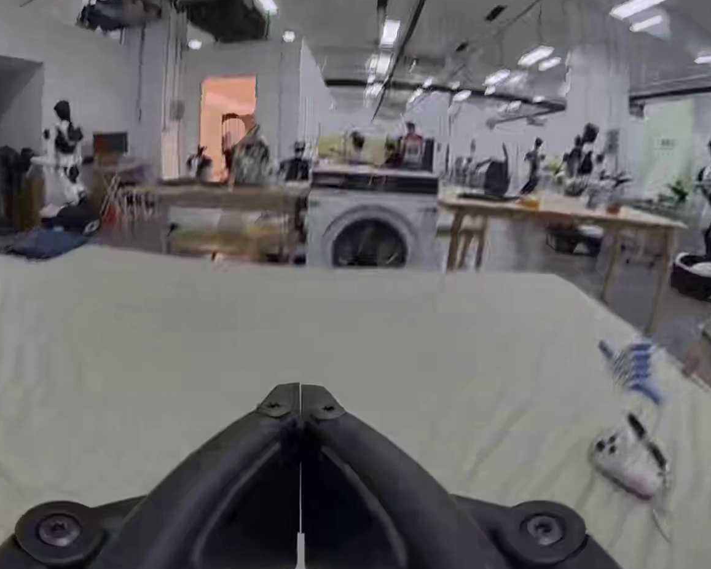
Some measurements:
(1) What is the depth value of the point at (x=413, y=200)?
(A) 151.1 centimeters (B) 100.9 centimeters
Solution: (A) 151.1 centimeters
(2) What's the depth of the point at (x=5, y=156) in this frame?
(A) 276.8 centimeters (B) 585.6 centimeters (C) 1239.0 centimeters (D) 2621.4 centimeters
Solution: (A) 276.8 centimeters
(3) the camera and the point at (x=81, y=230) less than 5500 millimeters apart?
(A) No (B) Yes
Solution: (B) Yes
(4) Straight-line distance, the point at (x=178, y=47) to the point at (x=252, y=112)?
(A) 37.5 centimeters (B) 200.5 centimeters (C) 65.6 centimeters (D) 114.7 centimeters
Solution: (B) 200.5 centimeters
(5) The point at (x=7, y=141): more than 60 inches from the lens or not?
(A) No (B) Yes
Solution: (B) Yes
